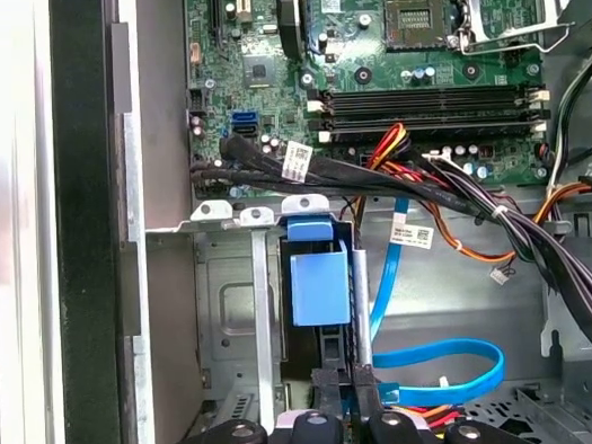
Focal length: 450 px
> What's the distance from my viewpoint to the grey cage at <228, 310>? Answer in cm. No need to be exact. Just the number.
32
> Work out how far the blue carrier at <321, 289> is from the camera's viewpoint. Answer in cm. No need to be exact. Just the number.
16
> What's the 3D distance the blue carrier at <321, 289> to the grey cage at <228, 310>? Answer in cm. No need to be exact. Just the number.
17
> Need depth of pixel <114, 67> from the camera. Answer in cm. No need to be exact. Just the number.
15
